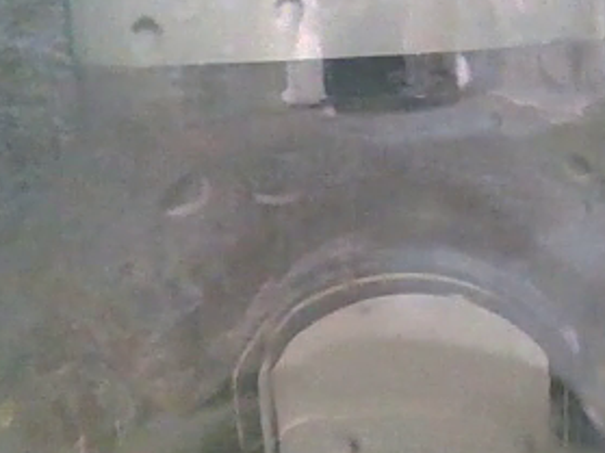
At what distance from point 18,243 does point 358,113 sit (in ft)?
0.130

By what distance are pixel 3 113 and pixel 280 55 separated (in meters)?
0.031

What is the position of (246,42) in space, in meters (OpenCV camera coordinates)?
(-0.006, -0.019, 0.089)

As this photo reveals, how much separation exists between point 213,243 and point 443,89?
1.16 inches

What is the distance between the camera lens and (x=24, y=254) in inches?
3.81

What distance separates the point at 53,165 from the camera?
0.096m

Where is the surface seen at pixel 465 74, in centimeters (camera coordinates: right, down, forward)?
(1.7, -1.6, 8.9)

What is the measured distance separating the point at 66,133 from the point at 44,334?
22 millimetres

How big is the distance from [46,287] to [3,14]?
0.096 ft

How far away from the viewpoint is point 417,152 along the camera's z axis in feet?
0.292

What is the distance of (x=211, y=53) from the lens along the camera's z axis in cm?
9.0

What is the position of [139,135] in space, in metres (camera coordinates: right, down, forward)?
(-0.017, -0.010, 0.094)

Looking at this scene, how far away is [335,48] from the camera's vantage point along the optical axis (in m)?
0.087

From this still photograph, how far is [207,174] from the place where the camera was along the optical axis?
9.3cm

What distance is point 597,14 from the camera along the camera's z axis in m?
0.089

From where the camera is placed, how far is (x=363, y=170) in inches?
3.49

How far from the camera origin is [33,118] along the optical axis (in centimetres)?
9.5
